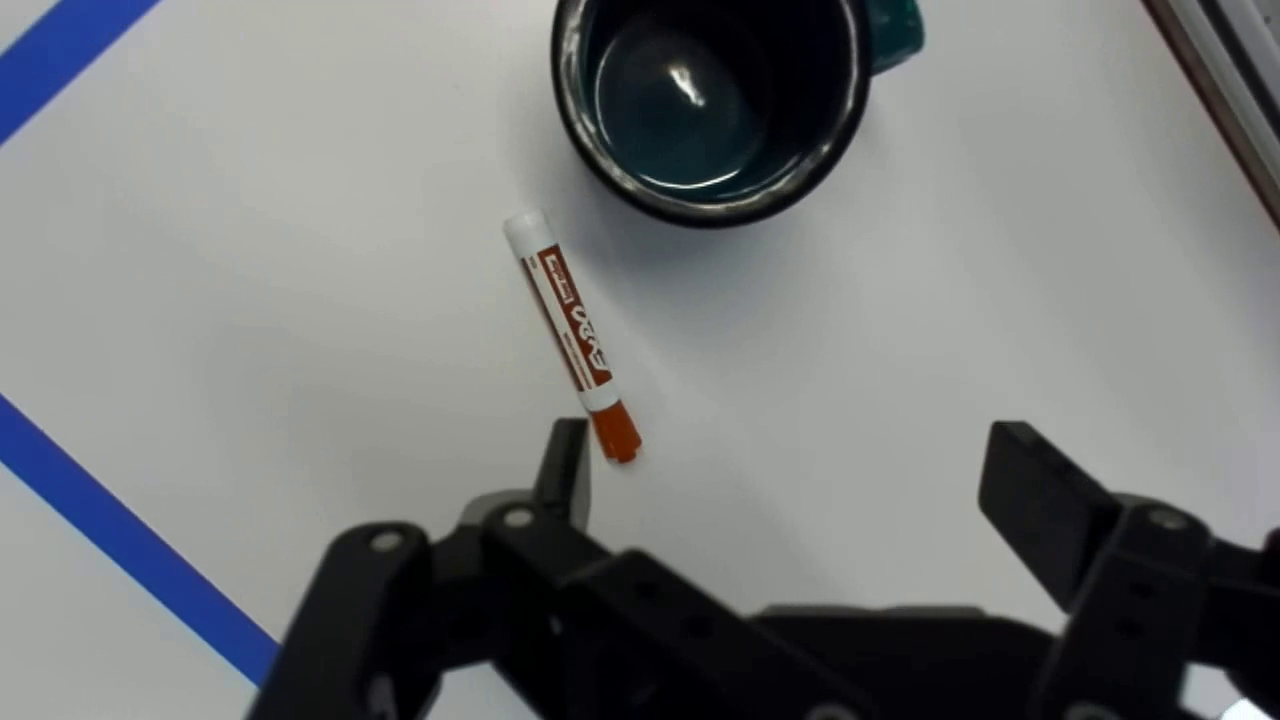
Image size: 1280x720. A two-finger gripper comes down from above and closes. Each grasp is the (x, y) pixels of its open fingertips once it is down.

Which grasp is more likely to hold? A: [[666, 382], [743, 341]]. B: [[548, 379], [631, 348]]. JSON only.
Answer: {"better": "B", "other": "misses"}

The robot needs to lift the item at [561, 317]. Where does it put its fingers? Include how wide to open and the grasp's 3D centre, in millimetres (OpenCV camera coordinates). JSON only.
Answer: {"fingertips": [[539, 355], [618, 322]], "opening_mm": 38, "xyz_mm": [-29, -10, 327]}

